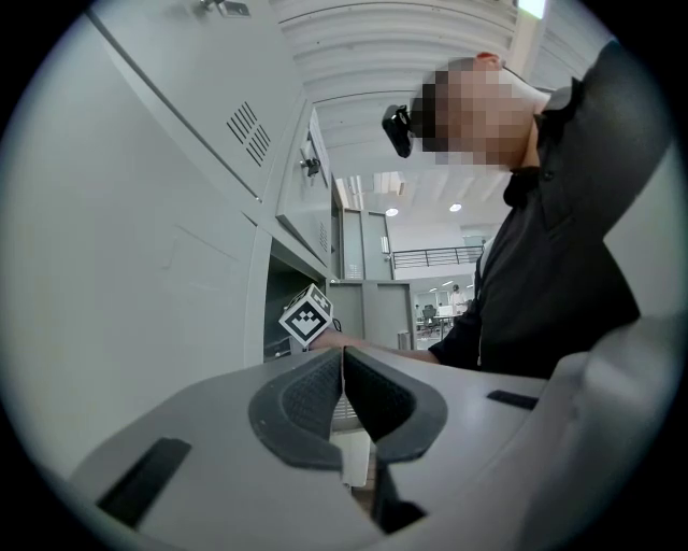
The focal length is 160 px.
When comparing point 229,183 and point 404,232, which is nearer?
point 229,183

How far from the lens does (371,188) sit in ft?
13.960

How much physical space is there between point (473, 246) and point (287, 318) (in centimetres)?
701.3

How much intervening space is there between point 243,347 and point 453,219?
6583 mm

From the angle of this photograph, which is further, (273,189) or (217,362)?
(273,189)

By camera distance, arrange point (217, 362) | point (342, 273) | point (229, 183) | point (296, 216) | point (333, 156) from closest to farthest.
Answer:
point (217, 362), point (229, 183), point (296, 216), point (342, 273), point (333, 156)

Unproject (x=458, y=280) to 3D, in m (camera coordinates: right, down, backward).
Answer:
(4.110, 0.281, -5.063)

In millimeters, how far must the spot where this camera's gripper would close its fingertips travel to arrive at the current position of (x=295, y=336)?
173

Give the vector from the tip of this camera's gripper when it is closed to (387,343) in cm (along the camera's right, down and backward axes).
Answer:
(11.6, 14.6, -31.3)

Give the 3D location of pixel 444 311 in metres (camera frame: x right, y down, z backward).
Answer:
(2.718, 1.049, -3.871)

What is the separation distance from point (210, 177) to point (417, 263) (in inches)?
248.50

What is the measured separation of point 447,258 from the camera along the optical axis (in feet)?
17.684

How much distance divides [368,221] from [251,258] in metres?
0.774

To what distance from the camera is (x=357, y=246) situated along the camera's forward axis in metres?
0.793

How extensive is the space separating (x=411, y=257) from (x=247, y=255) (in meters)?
6.255

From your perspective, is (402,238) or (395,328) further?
(402,238)

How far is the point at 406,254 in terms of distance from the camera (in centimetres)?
583.6

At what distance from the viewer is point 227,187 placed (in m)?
0.120

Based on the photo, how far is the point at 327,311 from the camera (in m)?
0.276

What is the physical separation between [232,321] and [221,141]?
165mm

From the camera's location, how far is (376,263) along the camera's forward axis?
79.1 cm

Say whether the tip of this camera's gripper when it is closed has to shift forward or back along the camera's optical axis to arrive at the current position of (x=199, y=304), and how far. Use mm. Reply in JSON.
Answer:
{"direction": "back", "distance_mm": 22}

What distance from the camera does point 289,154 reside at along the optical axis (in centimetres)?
24.2

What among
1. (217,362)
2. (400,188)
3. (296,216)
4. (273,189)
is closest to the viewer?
(217,362)

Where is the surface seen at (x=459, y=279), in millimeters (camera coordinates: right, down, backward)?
(4164, 244, -5070)

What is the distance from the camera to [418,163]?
1347 millimetres

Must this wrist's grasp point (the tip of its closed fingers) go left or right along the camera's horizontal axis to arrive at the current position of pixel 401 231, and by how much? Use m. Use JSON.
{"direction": "right", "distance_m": 2.131}
